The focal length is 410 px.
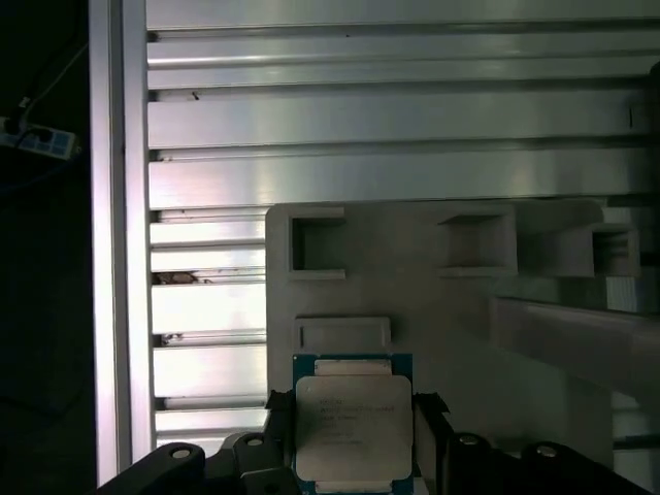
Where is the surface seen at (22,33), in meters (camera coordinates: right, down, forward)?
(-0.836, -0.595, 1.098)

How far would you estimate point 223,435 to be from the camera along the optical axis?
25.9 centimetres

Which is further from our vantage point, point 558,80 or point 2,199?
point 2,199

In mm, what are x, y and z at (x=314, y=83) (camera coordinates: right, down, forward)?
(-10, -112, 268)

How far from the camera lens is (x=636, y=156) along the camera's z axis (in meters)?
0.27

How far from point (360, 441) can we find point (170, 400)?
16.4 cm

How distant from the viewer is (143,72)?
0.27 m

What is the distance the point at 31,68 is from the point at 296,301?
126.3 cm

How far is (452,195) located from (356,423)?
17.0 centimetres

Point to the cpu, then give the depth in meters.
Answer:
(353, 423), 0.144 meters

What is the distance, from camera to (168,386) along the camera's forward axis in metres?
0.26

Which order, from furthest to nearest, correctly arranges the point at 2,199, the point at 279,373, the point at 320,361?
1. the point at 2,199
2. the point at 279,373
3. the point at 320,361

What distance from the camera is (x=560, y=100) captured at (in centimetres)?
27.0

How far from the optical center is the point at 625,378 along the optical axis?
13.7 cm

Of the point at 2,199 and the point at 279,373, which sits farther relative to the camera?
the point at 2,199

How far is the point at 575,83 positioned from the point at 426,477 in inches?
10.75

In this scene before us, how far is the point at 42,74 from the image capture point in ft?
3.57

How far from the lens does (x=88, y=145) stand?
1.08 meters
